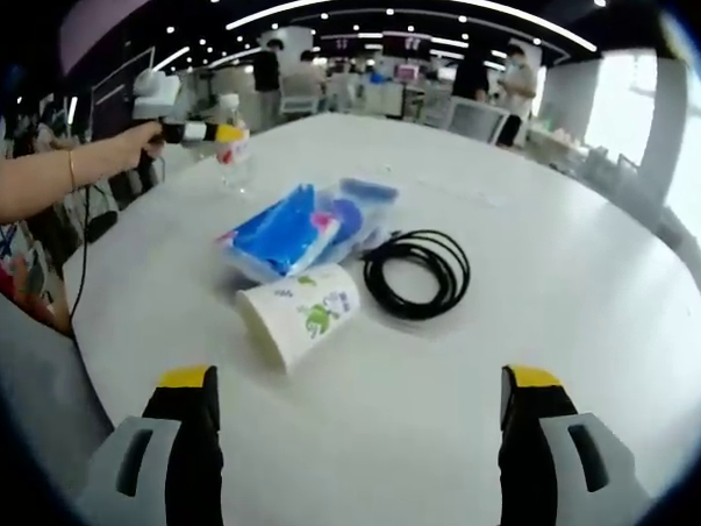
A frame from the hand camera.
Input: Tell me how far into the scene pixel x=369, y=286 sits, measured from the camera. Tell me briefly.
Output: 9.3 in, roughly.
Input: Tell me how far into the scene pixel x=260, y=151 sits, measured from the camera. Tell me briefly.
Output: 22.2 in, roughly.
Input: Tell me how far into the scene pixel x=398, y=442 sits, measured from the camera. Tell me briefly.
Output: 5.5 in, roughly.
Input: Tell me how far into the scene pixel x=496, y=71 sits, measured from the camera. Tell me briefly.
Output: 103.0 in, roughly.
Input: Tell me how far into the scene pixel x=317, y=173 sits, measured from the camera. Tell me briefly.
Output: 17.6 in, roughly.
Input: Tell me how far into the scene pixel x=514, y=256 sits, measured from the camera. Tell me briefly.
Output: 11.4 in, roughly.
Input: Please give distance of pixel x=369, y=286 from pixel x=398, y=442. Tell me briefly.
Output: Looks like 5.7 in.
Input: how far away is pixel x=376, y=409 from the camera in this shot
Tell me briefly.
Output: It's about 6.3 in away.
